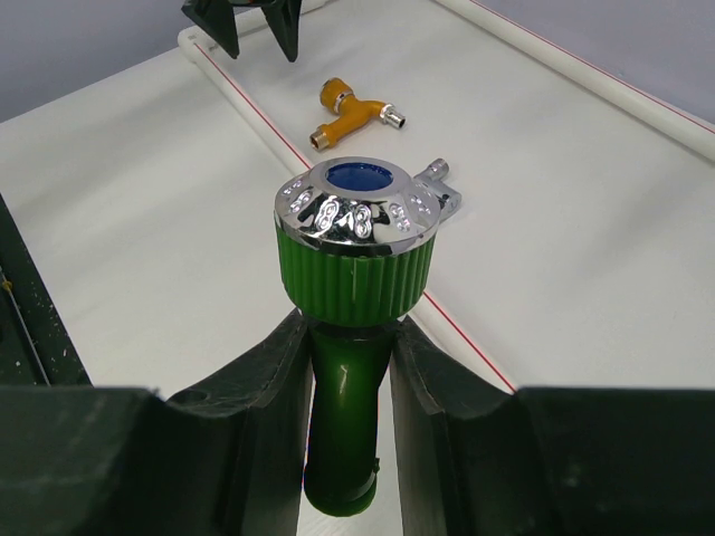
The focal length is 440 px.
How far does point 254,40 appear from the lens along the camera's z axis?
25.78 inches

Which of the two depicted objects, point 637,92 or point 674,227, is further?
point 637,92

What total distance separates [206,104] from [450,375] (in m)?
0.583

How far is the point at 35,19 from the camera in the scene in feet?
1.927

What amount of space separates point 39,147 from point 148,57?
0.259 metres

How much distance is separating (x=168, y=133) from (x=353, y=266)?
0.542 meters

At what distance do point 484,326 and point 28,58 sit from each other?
70.9 cm

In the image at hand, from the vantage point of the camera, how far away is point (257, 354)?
10.1cm

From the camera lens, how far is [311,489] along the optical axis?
0.115m

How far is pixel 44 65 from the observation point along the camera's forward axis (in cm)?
62.6

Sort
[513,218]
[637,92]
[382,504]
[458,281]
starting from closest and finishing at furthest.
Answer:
1. [382,504]
2. [458,281]
3. [513,218]
4. [637,92]

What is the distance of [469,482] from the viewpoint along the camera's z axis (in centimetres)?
5.0

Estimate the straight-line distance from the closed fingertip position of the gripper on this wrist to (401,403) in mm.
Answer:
56

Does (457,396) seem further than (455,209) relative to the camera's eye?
No

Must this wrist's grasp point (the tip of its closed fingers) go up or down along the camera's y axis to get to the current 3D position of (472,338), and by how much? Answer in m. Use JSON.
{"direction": "down", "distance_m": 0.043}

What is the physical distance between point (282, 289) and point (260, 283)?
2.3 cm

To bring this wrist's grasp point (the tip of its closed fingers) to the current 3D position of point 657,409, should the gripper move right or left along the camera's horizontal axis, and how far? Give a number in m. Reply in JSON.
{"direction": "right", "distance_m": 0.025}

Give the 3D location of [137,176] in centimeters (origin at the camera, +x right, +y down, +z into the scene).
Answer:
(-25.7, -10.5, 50.5)

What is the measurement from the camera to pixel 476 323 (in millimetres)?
382

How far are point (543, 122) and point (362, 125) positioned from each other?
218 millimetres

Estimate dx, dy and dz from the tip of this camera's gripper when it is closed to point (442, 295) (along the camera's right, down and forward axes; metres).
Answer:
(0.079, 0.007, 0.250)

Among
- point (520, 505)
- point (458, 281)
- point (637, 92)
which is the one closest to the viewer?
point (520, 505)

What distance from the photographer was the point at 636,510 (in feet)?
0.094

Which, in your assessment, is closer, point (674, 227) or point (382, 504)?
point (382, 504)

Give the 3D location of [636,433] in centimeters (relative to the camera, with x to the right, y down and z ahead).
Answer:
(2.0, 1.2, 3.2)

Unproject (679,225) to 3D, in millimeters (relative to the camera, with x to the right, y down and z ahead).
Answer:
(318, -42, 430)

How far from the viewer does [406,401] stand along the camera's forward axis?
0.285 ft
